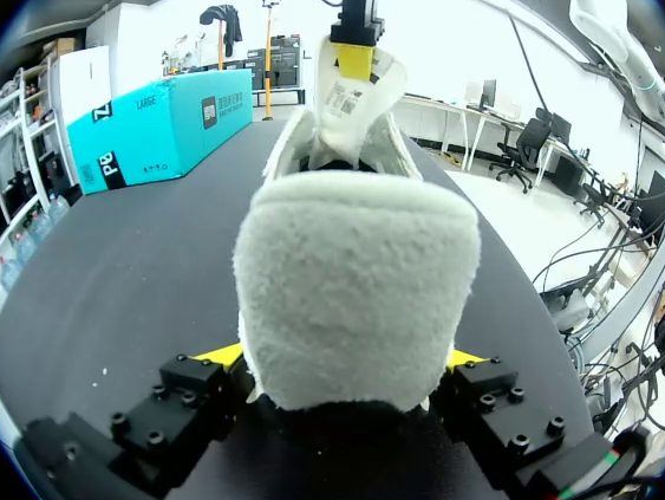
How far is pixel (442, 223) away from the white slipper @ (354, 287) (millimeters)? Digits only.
23
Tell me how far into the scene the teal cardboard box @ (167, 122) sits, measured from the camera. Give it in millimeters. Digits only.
254
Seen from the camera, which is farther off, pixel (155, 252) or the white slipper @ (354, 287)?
pixel (155, 252)
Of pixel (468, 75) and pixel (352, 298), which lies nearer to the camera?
pixel (352, 298)
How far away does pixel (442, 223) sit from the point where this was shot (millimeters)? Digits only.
49
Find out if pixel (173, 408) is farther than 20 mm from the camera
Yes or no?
yes
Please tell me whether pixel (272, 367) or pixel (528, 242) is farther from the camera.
pixel (528, 242)
